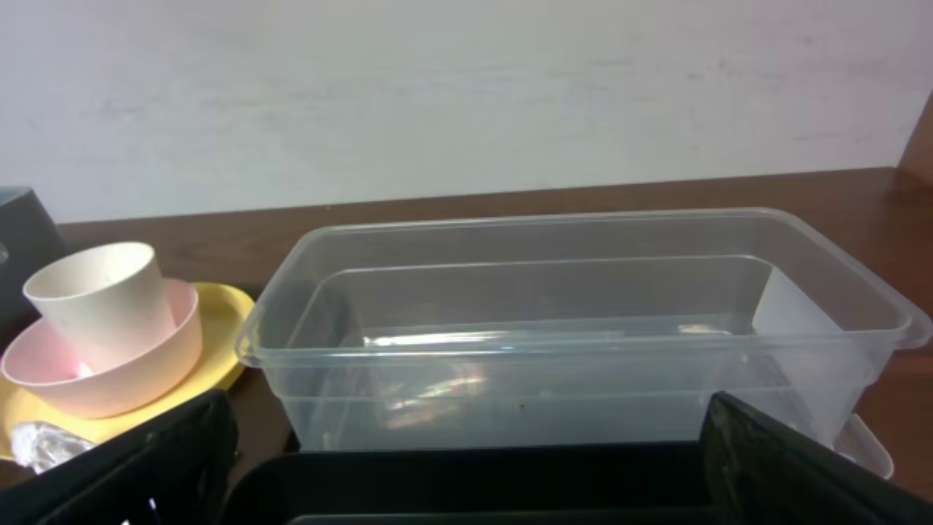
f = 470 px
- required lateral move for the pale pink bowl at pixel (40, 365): left
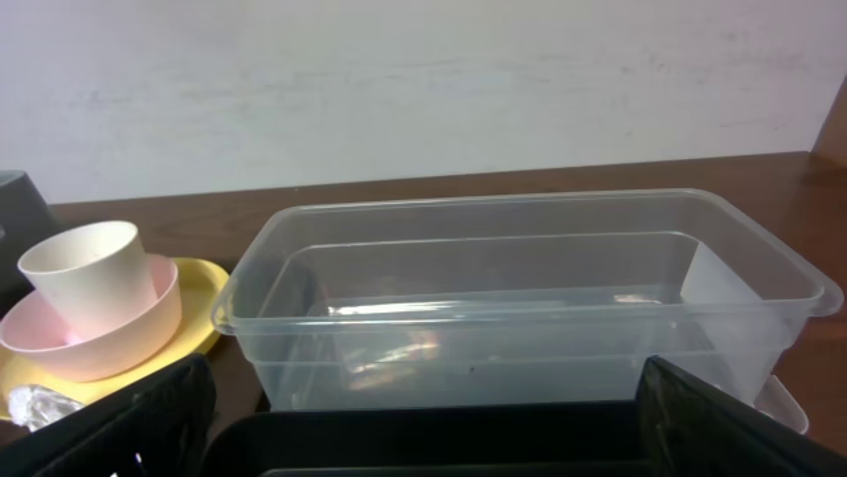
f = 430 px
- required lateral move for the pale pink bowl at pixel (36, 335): left
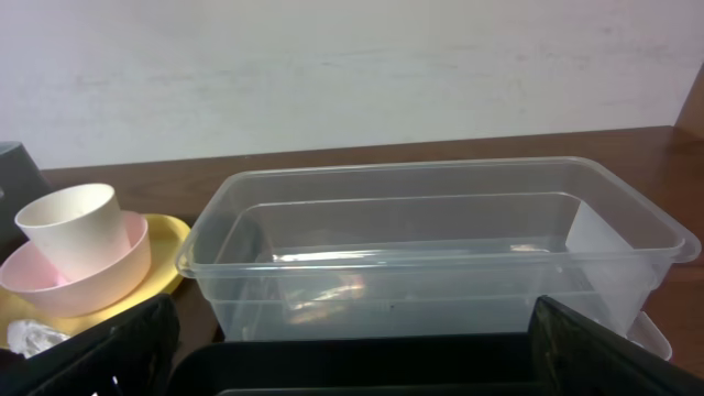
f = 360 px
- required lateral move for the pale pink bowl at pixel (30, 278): left
